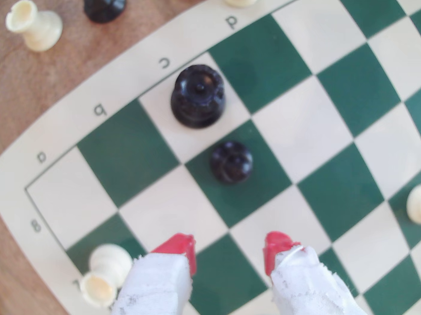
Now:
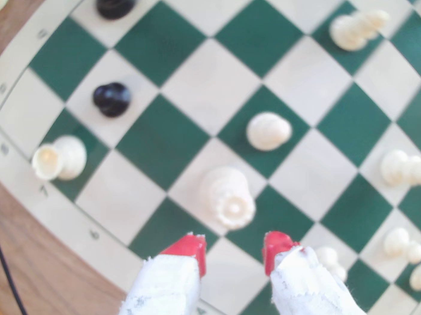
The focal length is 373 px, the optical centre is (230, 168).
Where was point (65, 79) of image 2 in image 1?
[120, 182]
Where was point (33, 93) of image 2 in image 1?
[78, 180]
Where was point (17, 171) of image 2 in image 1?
[47, 254]
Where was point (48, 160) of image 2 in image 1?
[95, 286]
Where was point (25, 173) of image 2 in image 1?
[58, 260]
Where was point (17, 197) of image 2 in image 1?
[43, 277]
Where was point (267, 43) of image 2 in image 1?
[347, 205]
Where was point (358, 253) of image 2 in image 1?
out of view
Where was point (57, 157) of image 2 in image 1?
[107, 287]
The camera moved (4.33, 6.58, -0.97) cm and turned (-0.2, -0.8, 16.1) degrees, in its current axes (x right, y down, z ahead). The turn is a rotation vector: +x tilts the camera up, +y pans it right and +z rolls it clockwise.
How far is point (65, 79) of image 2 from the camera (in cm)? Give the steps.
Same point in image 1: (120, 182)
Lens distortion: too large to triangulate
Depth by eye ≈ 17.3 cm
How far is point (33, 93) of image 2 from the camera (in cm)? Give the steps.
Same point in image 1: (78, 180)
Lens distortion: too large to triangulate
Depth by eye ≈ 17.2 cm
